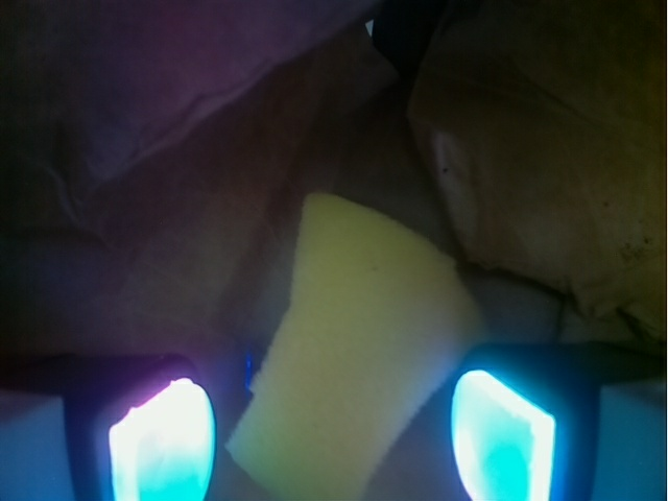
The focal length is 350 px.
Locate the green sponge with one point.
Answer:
[360, 344]

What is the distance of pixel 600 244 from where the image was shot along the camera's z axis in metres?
0.092

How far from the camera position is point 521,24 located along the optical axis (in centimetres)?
9.4

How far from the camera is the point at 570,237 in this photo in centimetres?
9.3

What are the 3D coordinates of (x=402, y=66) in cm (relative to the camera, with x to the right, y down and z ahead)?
(2.7, -6.0, 10.7)

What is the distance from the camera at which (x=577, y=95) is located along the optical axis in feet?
0.314

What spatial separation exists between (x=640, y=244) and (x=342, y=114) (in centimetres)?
9.6

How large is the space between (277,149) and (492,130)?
64mm

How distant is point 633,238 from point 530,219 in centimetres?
3.2

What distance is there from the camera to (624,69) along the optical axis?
0.288 ft

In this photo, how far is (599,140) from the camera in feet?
0.316

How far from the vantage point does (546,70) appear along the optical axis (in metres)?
0.096

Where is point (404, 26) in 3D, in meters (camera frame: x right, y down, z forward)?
(0.027, -0.071, 0.103)

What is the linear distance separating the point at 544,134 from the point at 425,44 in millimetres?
45

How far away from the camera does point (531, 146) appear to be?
9.8 cm
